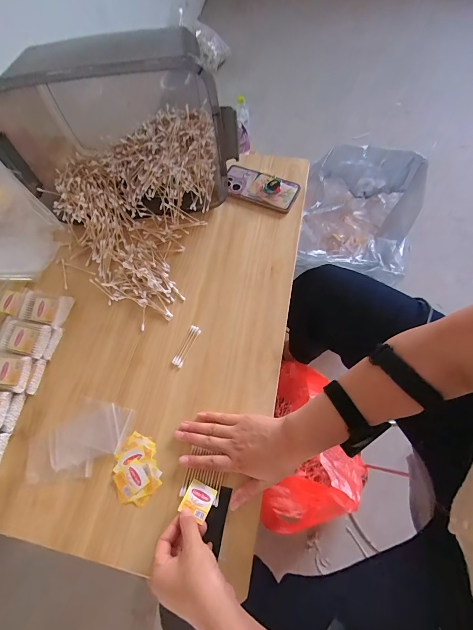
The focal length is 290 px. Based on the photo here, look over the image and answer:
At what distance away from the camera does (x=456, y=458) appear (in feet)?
1.38

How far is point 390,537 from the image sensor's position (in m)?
0.77

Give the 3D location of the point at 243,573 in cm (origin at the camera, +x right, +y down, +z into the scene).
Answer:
(0.9, 33.5, 38.2)

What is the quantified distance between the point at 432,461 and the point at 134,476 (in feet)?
1.44

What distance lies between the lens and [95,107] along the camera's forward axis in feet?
2.04

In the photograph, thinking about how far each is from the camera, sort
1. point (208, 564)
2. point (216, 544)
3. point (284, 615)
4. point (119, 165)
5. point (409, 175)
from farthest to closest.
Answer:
1. point (409, 175)
2. point (119, 165)
3. point (284, 615)
4. point (216, 544)
5. point (208, 564)

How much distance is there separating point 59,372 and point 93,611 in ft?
2.90

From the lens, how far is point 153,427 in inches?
17.93

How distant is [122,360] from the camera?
498 millimetres

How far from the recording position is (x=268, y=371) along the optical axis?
473 millimetres

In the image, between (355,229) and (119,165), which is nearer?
(119,165)

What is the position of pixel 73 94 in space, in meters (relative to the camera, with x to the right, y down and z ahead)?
(-0.332, -0.449, 0.599)

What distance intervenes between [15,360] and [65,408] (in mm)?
113

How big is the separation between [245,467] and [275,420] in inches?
2.94

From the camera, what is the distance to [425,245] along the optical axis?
120.7cm

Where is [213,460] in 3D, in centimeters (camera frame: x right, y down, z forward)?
(-3.2, 20.5, 41.4)

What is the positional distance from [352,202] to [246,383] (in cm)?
105.2

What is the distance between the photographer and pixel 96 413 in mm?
464

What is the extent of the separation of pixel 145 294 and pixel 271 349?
248mm

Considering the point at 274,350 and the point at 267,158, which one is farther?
the point at 267,158

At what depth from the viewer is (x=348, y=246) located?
1114 millimetres

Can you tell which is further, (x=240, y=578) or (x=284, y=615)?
(x=284, y=615)

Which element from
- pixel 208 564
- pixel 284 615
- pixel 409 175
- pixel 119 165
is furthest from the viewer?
pixel 409 175
